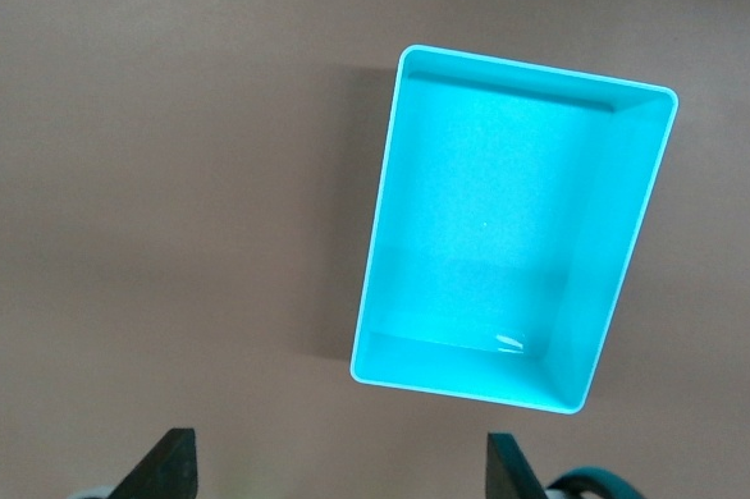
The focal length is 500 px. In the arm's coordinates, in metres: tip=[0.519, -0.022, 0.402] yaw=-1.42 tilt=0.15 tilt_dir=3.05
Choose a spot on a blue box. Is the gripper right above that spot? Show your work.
Blue box: at (521, 166)
Going straight down, the gripper lands at: (377, 221)
Gap right in the picture ≈ 0.157 m
Gap up in the picture ≈ 0.060 m
Picture right, in the arm's axes = (cos(yaw), sin(yaw)) = (cos(-1.42), sin(-1.42)) = (0.150, -0.989)
Picture up, in the arm's axes = (-sin(yaw), cos(yaw)) = (0.989, 0.150)
Move = gap right · picture right + gap up · picture up = 0.157 · (0.150, -0.989) + 0.060 · (0.989, 0.150) = (0.083, -0.146) m
New position = tip + move = (0.519, -0.022) + (0.083, -0.146) = (0.602, -0.168) m
Distance to move = √(0.083² + (-0.146)²) = 0.168 m
Lined up (within 0.02 m)? 0.168 ≥ 0.02, so no
